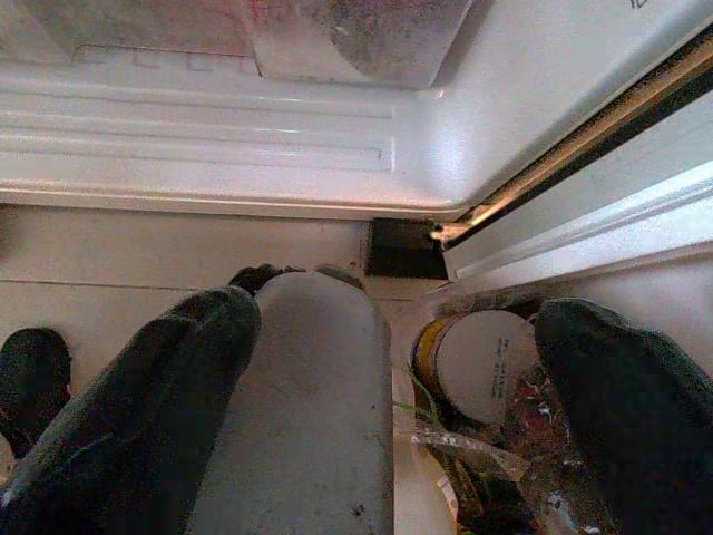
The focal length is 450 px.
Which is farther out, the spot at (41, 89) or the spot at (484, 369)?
That's the spot at (41, 89).
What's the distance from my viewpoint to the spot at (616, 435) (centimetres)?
Approximately 7.5 cm.
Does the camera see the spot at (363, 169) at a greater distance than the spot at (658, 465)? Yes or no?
yes
